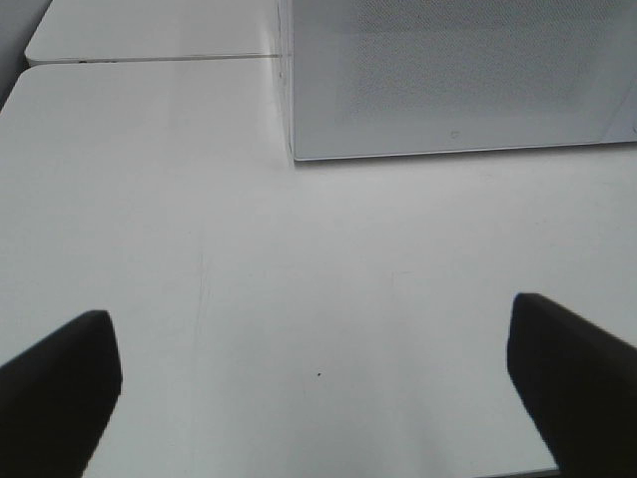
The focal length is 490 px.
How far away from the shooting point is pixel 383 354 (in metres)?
0.40

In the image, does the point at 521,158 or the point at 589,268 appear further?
the point at 521,158

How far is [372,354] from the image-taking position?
0.40 m

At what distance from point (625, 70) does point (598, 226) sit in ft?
0.52

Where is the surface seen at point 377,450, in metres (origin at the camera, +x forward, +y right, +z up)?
(0.352, 0.041, -0.147)

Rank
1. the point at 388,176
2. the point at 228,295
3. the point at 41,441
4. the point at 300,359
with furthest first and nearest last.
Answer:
the point at 388,176 > the point at 228,295 > the point at 300,359 > the point at 41,441

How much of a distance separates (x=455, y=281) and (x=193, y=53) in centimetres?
49.4

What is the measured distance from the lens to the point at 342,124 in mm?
494

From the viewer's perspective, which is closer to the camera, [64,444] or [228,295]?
[64,444]

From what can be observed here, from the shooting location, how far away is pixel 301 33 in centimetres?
41.3

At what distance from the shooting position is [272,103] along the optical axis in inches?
24.41

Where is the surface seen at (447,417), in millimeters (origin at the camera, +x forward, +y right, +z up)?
(368, 94, -130)

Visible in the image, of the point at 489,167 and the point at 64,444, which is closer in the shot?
the point at 64,444

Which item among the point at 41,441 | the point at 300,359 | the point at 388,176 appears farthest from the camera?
the point at 388,176

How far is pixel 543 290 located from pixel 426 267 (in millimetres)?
102

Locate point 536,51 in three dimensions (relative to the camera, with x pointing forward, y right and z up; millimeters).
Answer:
(459, 204, 176)

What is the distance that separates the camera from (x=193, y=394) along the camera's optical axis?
14.76 inches

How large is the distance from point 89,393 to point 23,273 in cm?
39.8

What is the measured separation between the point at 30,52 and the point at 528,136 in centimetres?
66.9

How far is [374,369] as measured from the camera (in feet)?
1.28

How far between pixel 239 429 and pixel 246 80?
45.8 centimetres

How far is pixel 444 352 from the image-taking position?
40.1 cm

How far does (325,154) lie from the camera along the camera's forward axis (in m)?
0.52
